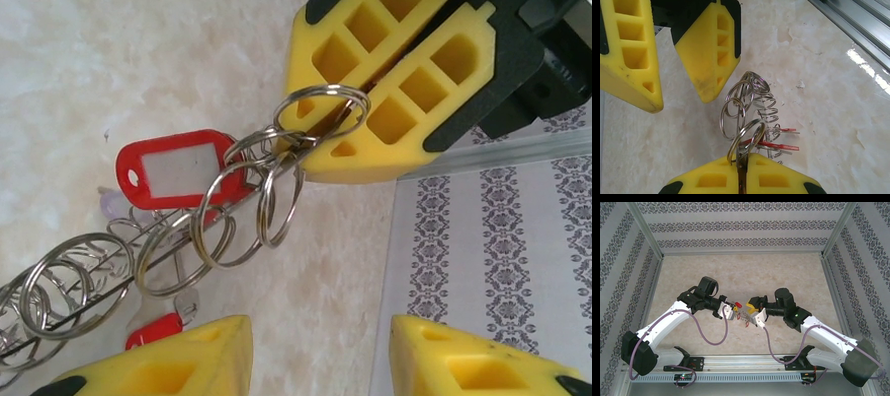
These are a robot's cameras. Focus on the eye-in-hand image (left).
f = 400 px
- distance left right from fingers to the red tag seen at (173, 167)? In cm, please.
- Left 4.4 cm
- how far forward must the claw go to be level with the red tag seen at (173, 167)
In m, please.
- 0.040 m
